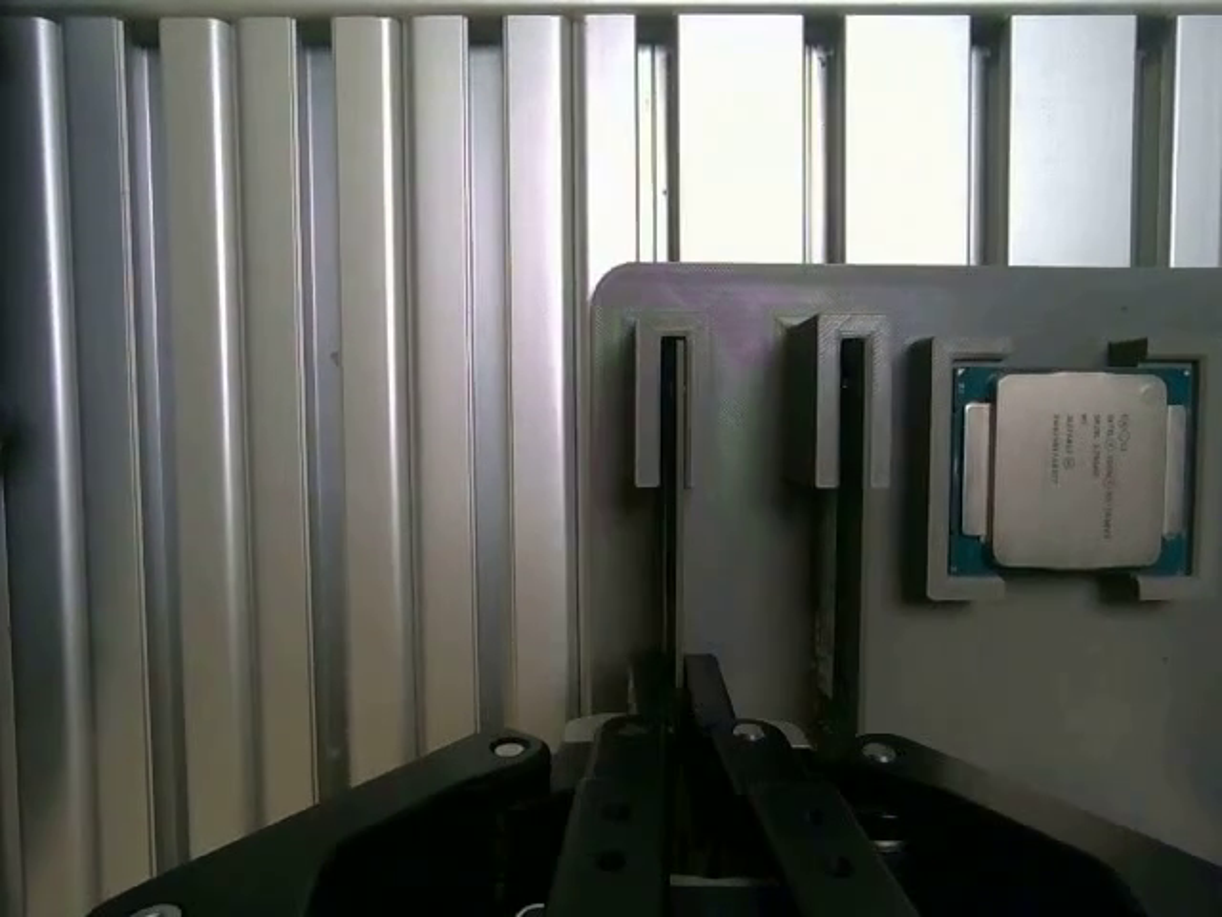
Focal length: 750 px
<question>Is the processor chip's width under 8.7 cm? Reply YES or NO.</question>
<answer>YES.</answer>
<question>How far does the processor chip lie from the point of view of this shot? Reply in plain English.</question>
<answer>The depth is 15.9 cm.</answer>
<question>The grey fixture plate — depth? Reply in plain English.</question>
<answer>I'd estimate 17.6 cm.</answer>
